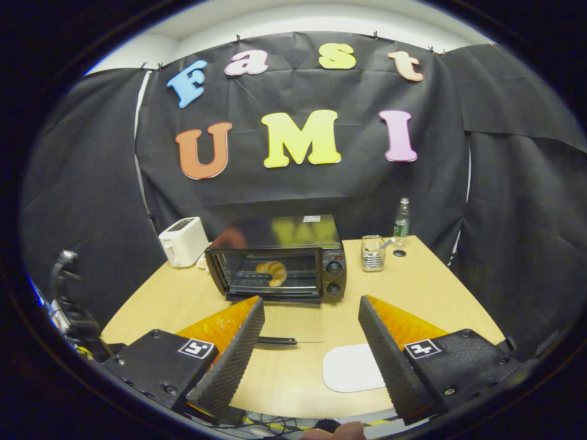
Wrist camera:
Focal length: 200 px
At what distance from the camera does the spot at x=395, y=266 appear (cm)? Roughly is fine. 59 centimeters
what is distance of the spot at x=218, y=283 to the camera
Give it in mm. 494 millimeters
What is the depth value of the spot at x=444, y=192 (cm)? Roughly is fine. 80 centimeters
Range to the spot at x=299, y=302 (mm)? 483 millimeters
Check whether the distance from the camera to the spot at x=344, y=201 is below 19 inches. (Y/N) N
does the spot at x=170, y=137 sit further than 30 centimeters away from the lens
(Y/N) Y
